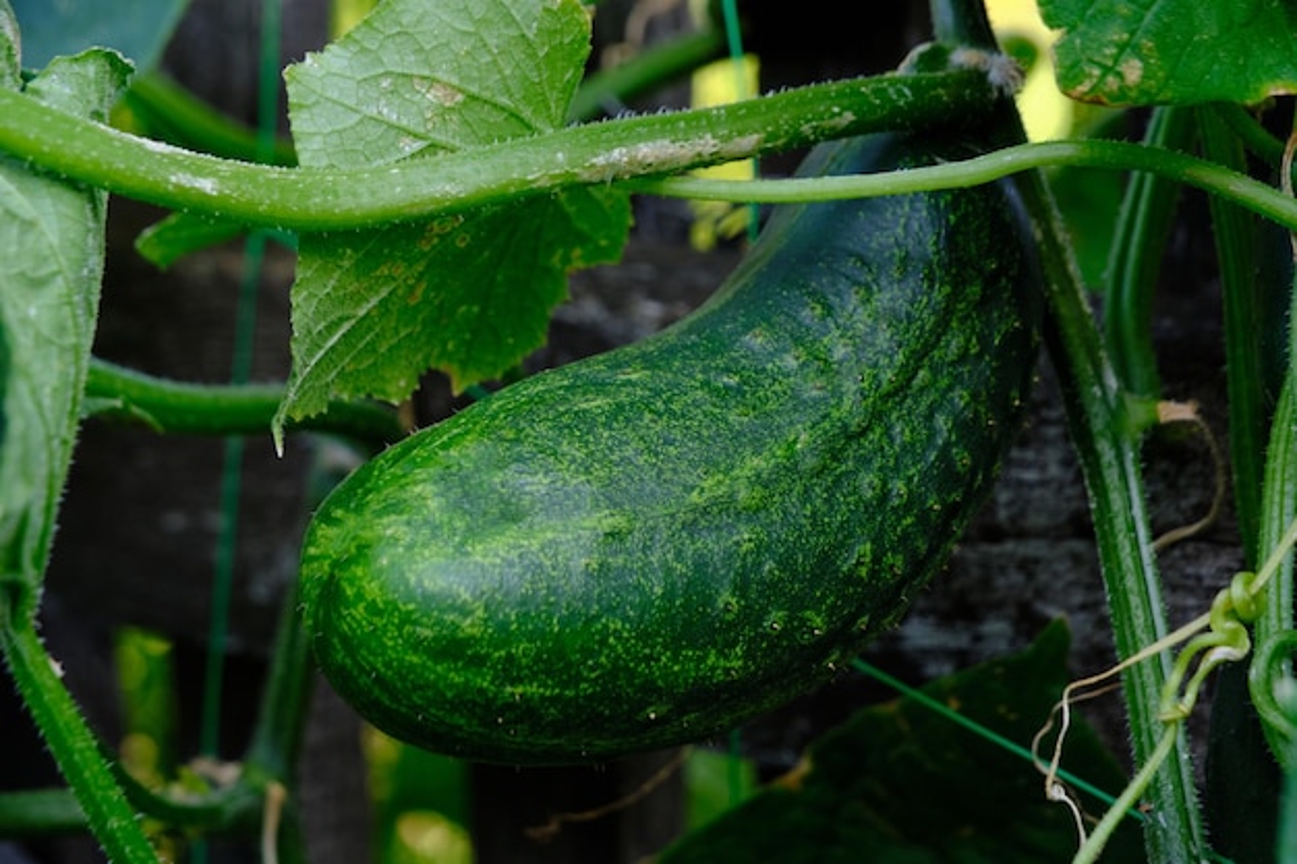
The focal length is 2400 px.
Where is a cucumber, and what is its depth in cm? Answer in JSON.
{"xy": [688, 492], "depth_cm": 41.5}
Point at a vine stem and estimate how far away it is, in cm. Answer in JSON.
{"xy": [222, 409], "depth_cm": 52.7}
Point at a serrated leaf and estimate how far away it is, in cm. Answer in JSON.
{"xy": [440, 295], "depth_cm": 45.4}
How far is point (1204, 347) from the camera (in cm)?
54.3
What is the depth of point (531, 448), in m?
0.412
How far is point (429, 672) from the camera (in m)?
0.401
